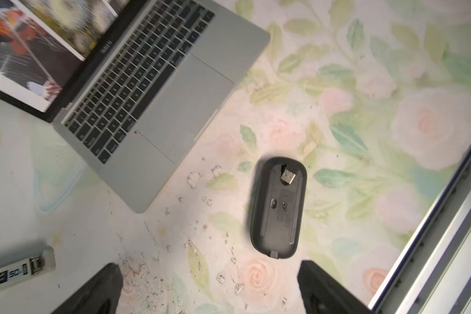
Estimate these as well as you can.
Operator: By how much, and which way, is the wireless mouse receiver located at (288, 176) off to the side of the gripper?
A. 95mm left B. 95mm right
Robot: B
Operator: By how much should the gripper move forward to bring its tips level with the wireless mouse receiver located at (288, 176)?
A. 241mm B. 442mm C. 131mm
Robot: C
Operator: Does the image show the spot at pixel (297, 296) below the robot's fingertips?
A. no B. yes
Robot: B
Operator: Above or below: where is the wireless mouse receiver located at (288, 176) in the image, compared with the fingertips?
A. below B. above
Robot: B
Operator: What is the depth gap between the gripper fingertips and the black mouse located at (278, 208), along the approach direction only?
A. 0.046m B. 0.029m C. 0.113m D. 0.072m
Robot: C
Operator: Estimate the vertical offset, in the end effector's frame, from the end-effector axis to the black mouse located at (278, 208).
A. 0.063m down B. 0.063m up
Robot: A
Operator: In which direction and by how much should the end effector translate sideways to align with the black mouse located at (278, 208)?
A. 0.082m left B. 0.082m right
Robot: B
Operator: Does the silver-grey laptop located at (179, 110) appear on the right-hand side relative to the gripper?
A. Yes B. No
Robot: B
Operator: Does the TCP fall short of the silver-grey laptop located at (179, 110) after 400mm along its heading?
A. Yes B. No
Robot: B
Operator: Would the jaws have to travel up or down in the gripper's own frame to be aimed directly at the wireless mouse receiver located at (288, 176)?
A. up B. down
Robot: B
